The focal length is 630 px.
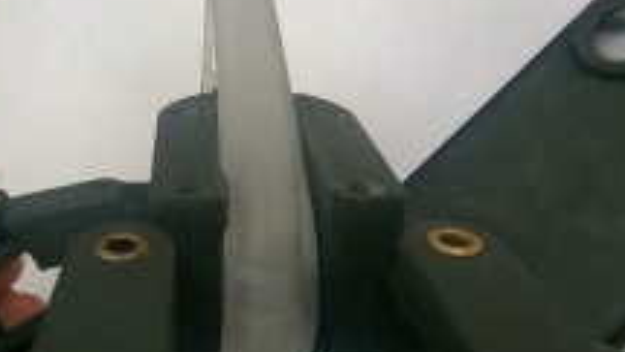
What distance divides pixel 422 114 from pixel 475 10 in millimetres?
43

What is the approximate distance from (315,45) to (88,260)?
0.704 ft

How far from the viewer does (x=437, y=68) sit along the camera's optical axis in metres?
0.241

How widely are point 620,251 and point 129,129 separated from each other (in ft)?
0.719

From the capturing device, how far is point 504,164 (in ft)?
0.681

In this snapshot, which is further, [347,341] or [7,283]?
[7,283]

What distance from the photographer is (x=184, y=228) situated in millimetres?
76

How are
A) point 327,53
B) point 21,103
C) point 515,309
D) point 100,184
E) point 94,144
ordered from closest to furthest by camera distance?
point 515,309
point 100,184
point 327,53
point 94,144
point 21,103

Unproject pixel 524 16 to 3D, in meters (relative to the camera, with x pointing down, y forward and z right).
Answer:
(-0.055, 0.232, 0.072)

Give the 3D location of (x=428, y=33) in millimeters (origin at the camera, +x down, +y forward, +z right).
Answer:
(-54, 248, 43)

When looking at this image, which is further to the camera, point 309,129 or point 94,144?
point 94,144

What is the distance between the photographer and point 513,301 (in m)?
0.068

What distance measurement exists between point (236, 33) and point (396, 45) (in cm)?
14.8

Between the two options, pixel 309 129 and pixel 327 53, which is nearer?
pixel 309 129

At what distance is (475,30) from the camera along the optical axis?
0.784 ft

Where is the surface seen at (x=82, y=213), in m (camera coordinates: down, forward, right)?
(0.011, 0.167, -0.063)

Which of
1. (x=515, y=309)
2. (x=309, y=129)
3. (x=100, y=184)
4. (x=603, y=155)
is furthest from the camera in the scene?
(x=603, y=155)

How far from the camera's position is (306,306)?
82 mm

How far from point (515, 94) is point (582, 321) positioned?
7.2 centimetres

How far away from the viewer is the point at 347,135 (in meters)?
0.098

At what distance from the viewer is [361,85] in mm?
254

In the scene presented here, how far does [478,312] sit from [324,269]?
2.2 cm

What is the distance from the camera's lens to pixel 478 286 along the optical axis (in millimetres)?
70
